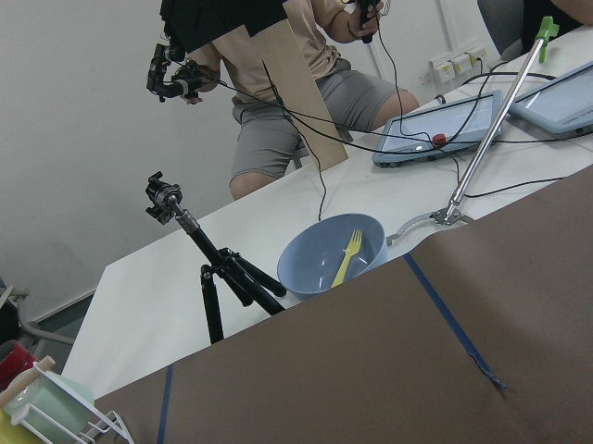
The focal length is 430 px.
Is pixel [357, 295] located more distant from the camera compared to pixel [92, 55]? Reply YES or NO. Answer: NO
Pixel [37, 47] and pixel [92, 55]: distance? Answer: roughly 24.3 cm
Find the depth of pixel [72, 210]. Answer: Maybe 244.6 cm.
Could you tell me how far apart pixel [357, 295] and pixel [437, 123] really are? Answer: That's roughly 61.9 cm.
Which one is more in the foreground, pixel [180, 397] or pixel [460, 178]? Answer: Pixel [180, 397] is nearer.
